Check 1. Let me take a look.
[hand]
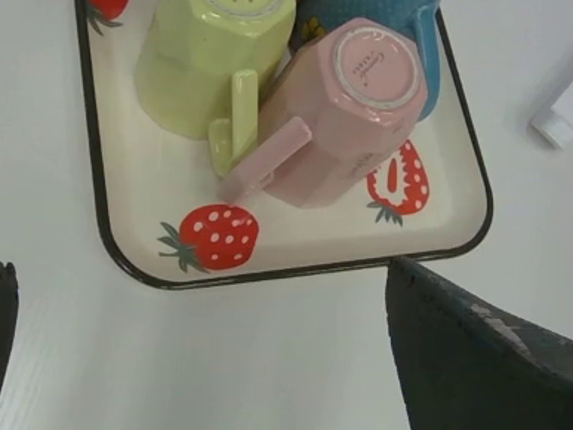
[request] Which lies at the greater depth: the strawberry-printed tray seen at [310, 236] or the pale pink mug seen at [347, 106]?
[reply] the strawberry-printed tray
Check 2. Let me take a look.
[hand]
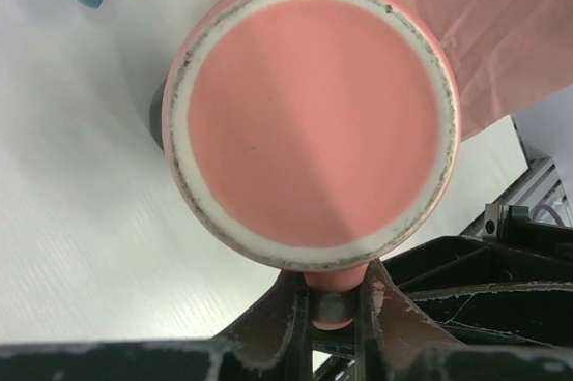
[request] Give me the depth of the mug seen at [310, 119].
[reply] 8.7cm
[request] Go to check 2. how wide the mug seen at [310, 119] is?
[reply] 5.8cm
